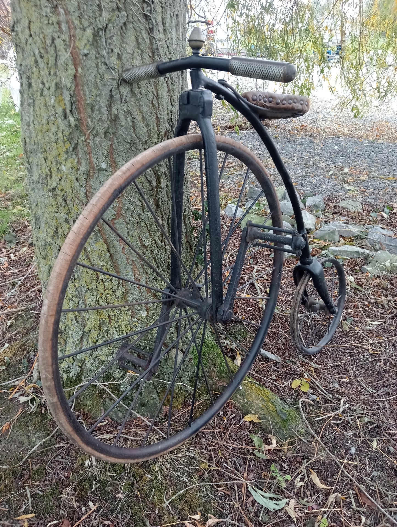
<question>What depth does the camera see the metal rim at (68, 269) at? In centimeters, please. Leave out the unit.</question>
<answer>78.4</answer>
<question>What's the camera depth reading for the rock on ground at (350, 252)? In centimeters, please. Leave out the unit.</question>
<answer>172.8</answer>
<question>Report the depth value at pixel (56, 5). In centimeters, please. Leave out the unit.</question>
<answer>89.2</answer>
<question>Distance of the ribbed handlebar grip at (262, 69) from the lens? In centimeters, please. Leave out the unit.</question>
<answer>84.2</answer>
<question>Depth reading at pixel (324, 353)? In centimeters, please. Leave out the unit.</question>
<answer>138.8</answer>
